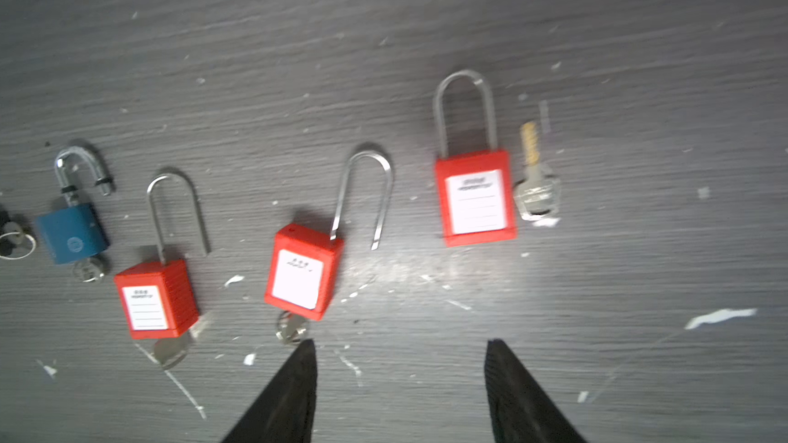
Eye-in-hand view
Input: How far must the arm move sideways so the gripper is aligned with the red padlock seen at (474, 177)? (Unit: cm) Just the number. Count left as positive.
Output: -3.8
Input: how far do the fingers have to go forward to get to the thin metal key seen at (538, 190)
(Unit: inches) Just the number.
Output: 3.6
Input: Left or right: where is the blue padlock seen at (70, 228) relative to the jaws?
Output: left
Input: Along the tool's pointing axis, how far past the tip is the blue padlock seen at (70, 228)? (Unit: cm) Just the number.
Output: 11.5
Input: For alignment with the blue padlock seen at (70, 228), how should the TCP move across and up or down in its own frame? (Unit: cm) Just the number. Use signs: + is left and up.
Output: 22.9, -3.6
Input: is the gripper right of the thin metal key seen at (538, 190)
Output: nope
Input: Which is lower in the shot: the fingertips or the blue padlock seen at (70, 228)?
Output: the fingertips
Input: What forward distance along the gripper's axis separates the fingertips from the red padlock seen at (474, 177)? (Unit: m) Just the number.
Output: 0.081
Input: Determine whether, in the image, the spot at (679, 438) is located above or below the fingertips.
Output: below
